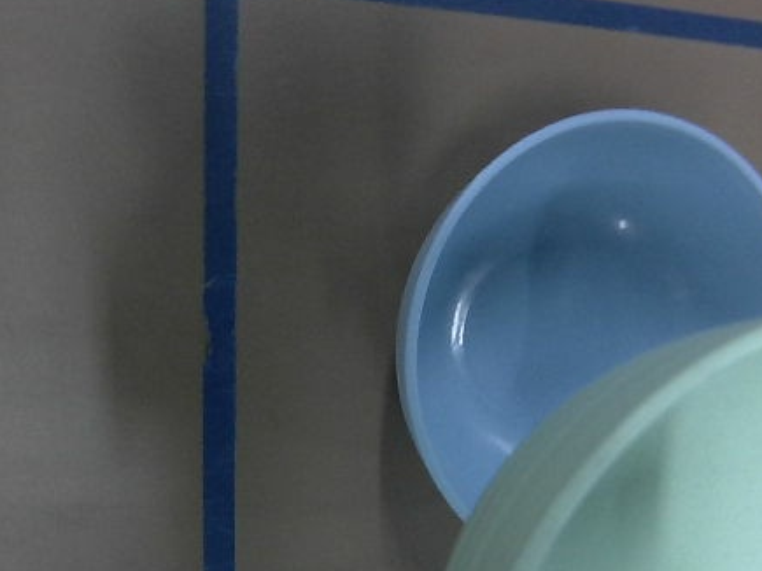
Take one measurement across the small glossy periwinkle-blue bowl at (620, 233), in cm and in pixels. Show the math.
Physical span ≈ 12.3 cm
Edges: (399, 386), (751, 170)
Span in the image = √((751 - 399)² + (386 - 170)²) = 413 px
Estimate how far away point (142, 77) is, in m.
0.240
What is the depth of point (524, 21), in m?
0.274
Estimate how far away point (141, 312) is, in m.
0.248
